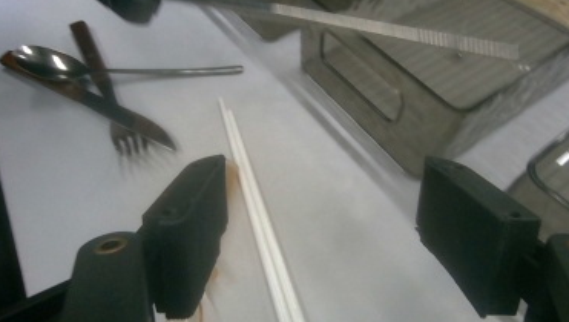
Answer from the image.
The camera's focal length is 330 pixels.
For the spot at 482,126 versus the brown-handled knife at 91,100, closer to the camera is the spot at 482,126.
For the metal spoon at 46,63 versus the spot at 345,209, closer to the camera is the spot at 345,209.
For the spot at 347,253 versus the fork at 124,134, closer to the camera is the spot at 347,253.
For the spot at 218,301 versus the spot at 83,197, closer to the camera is the spot at 218,301.
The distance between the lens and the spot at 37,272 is 20.8 centimeters.
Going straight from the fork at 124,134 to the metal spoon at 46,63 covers 9.3 centimeters.
